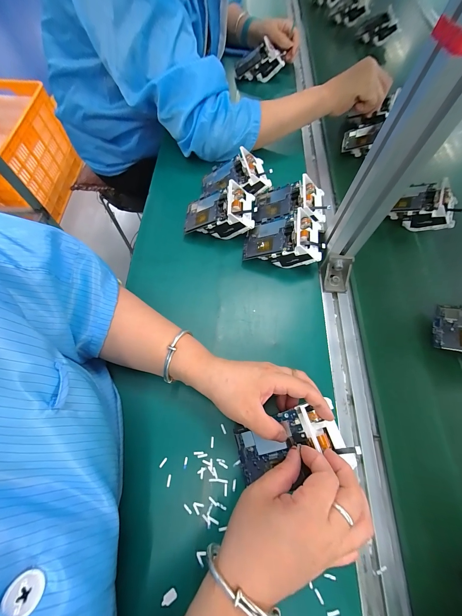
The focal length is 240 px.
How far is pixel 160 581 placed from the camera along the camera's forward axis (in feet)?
0.797

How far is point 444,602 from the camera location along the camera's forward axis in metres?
0.243

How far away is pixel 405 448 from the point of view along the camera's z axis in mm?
335

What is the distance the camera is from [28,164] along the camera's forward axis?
1.166 m

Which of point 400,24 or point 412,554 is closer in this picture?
point 412,554

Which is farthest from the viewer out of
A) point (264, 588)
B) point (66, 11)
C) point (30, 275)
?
point (66, 11)

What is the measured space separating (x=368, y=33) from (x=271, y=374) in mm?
944

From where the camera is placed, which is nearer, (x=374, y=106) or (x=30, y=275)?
(x=30, y=275)

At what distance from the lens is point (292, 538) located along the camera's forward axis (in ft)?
0.564

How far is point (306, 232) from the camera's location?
0.359 meters

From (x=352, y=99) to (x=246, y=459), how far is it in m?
0.585

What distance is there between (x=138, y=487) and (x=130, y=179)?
0.794 metres

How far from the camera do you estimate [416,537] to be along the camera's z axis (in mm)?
284

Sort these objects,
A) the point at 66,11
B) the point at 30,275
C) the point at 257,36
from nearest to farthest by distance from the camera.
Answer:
the point at 30,275
the point at 66,11
the point at 257,36

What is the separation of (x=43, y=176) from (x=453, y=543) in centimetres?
182.1

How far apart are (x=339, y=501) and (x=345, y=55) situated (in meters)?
1.135

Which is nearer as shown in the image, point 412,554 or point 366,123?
point 412,554

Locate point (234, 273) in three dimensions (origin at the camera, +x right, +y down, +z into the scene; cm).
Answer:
(0.6, -5.6, 39.8)

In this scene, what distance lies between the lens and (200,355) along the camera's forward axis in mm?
267

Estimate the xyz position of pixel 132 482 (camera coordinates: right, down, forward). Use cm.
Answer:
(-11.1, 19.6, 27.3)

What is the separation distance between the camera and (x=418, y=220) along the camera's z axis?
1.310 ft

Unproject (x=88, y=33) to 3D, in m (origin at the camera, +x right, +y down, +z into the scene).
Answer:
(-0.245, -0.471, 0.417)

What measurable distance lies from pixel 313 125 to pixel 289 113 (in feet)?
0.378
